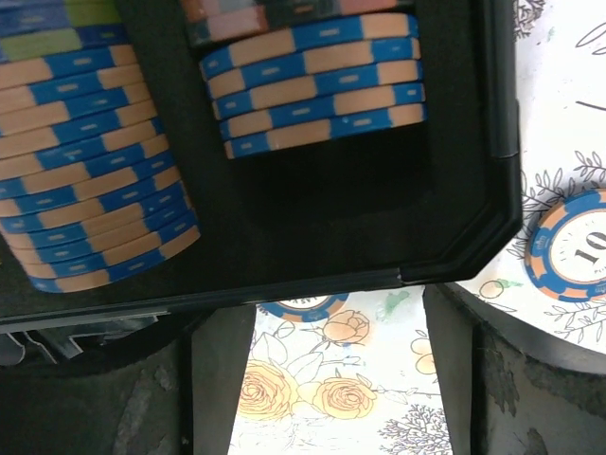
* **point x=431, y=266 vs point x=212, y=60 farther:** point x=431, y=266
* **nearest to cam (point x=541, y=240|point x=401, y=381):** point x=541, y=240
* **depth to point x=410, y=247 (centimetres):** 8.7
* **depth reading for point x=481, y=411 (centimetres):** 8.4
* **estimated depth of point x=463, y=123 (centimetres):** 7.5
